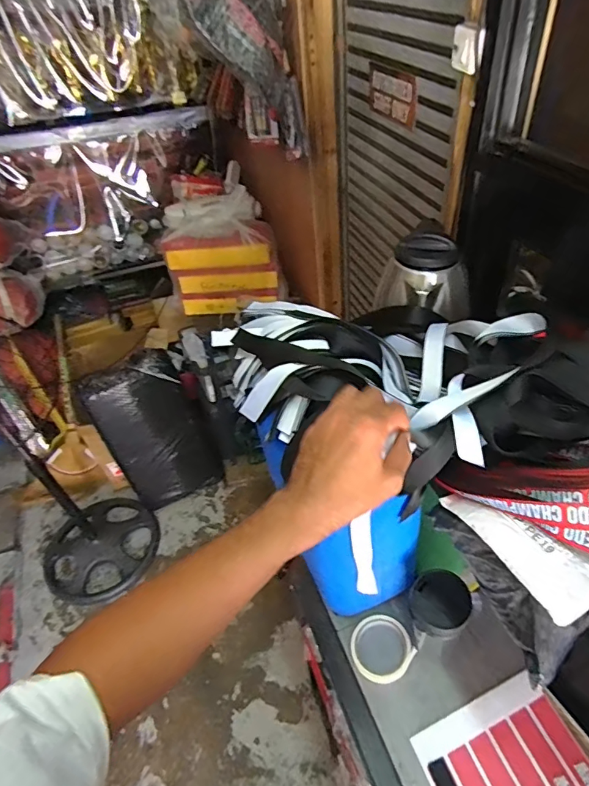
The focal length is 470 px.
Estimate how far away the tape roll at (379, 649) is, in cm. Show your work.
Edge pixels: (383, 614), (383, 685)
Real span ≈ 11.3 cm
Apparent span = 685 − 614 = 71 px
Depth = focal length × real span ÷ apparent span = 470 × 11.3 ÷ 71 = 74.8 cm
